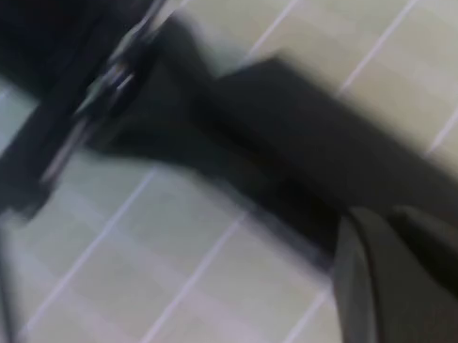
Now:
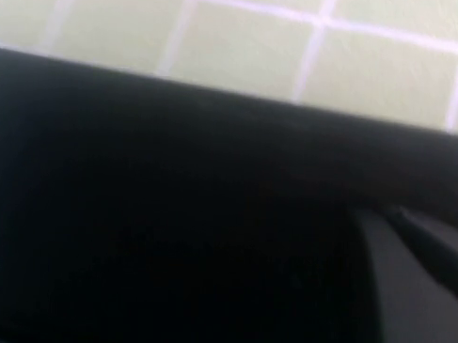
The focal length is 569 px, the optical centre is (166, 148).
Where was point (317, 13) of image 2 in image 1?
out of view
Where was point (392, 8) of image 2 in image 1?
out of view
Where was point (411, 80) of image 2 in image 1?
out of view
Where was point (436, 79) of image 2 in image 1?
out of view
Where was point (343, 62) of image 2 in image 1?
out of view
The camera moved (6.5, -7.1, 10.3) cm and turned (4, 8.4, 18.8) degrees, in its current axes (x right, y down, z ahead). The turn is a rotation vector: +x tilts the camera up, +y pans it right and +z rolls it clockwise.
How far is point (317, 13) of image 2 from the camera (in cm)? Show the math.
Match in image 1: out of view, so can't triangulate
Estimated depth ≈ 22.5 cm
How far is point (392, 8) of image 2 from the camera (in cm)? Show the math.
Match in image 1: out of view, so can't triangulate
Estimated depth ≈ 22.0 cm
